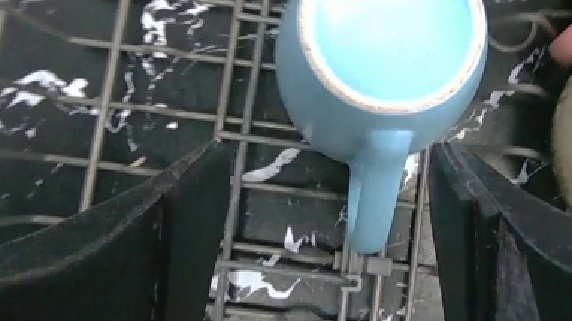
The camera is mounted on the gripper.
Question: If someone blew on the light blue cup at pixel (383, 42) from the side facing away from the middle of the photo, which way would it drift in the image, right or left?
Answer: left

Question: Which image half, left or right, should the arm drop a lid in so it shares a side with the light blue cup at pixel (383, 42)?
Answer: right

